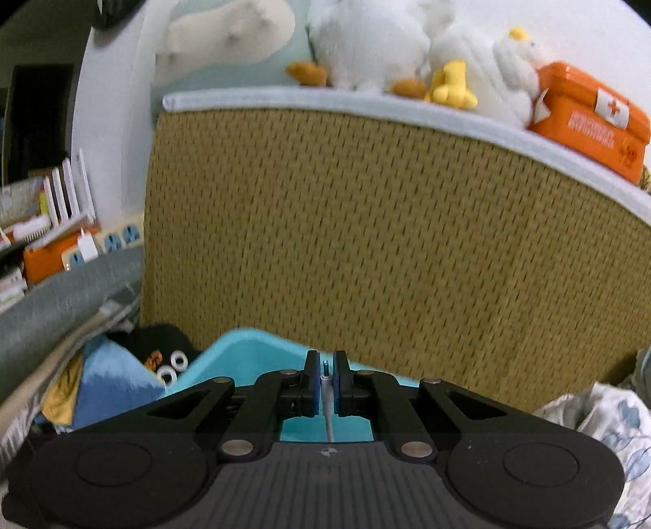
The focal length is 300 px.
Question: What distance is the bin near x=252, y=354 from the camera at?
Answer: 12 inches

Question: How far away does the surface at x=231, y=342 sit from the point where this was shot?
Answer: 12 inches

